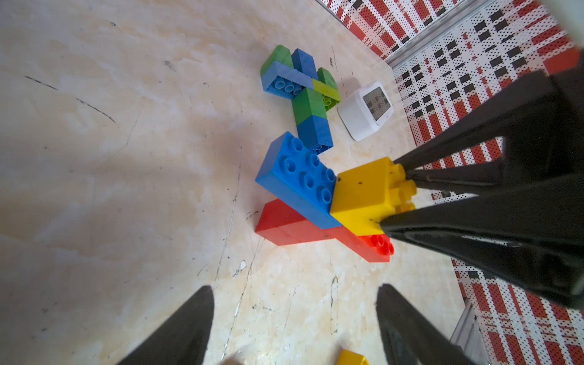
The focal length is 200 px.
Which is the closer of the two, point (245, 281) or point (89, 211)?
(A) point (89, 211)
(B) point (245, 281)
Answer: A
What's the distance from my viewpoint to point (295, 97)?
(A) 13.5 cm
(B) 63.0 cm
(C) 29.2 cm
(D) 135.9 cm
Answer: C
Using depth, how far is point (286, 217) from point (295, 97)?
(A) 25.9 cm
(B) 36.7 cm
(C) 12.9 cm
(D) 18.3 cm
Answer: D
